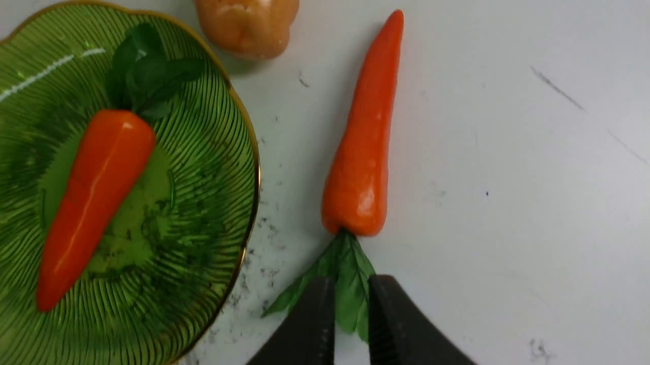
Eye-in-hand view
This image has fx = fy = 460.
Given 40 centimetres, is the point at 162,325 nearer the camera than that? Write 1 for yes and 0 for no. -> 1
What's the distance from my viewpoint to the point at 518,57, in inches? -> approx. 11.8 inches
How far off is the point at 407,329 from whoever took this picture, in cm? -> approx. 8.7 centimetres
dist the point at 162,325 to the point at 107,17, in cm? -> approx. 20.5 centimetres
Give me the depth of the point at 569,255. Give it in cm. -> approx. 27.6 centimetres
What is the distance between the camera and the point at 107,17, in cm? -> approx. 30.8 centimetres
